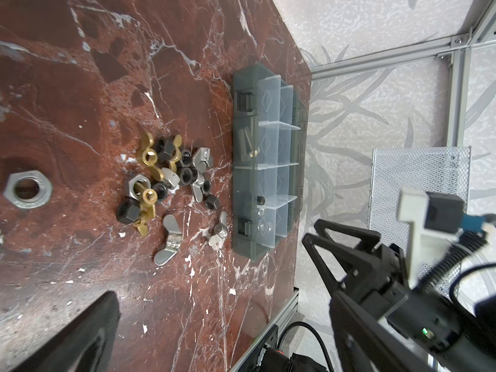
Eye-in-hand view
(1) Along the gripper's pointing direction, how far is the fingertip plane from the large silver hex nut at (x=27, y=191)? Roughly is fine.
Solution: 7 centimetres more.
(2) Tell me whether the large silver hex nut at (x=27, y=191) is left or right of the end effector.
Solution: Left, no doubt.
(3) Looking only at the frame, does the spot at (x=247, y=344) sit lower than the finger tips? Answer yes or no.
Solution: Yes.
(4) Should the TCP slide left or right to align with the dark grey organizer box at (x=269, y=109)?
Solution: Easy: right.
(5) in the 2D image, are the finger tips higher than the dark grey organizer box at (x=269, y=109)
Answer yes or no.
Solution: No.
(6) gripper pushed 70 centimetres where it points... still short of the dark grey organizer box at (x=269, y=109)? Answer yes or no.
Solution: no
